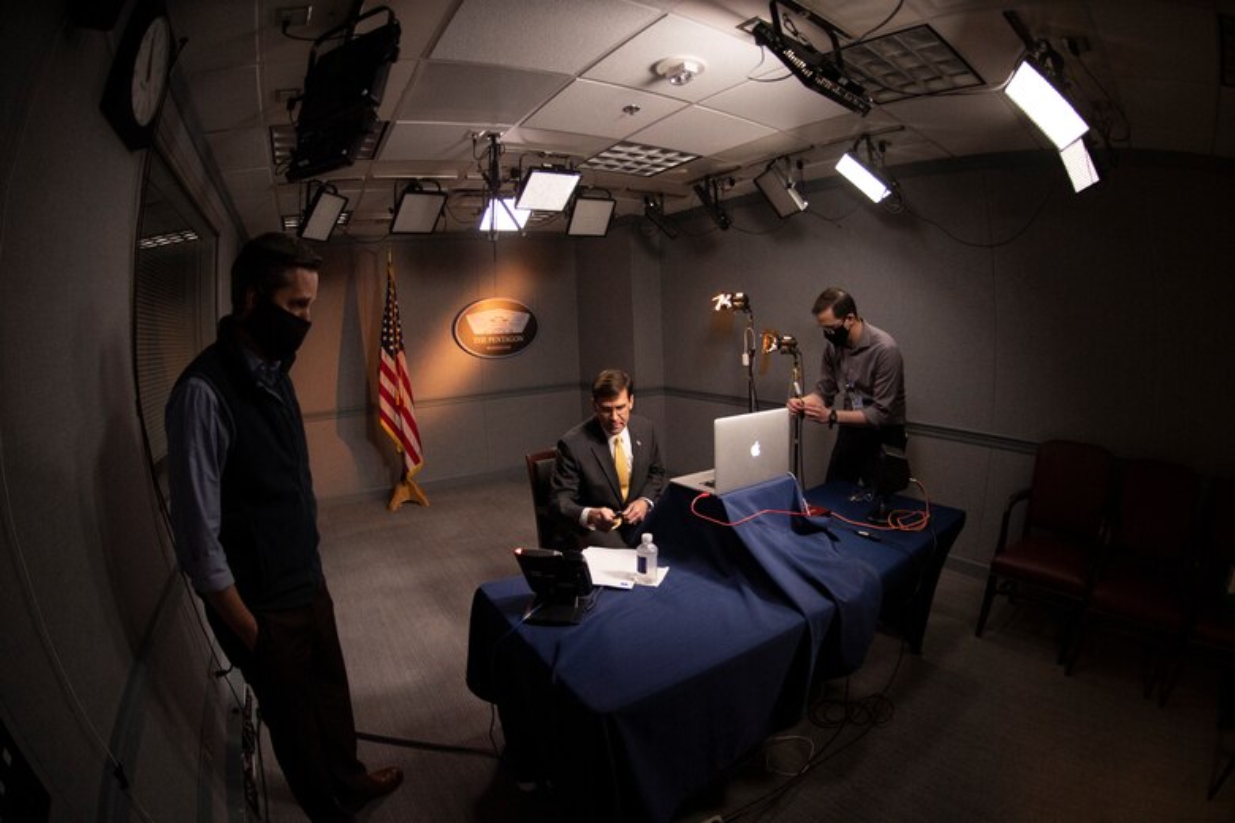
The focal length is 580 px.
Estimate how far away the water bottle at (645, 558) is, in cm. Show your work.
Opposite edges: (647, 532), (647, 584)
Actual size ≈ 18.5 cm
Size in pixels = 584 - 532 = 52 px
Distance = focal length * actual size / size in pixels = 580 * 18.5 / 52 = 206.3 cm
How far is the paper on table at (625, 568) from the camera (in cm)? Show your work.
Opposite edges: (587, 567), (668, 571)
Actual size ≈ 30.1 cm
Size in pixels = sqrt((668 - 587)^2 + (571 - 567)^2) = 81 px
Distance = focal length * actual size / size in pixels = 580 * 30.1 / 81 = 215.5 cm
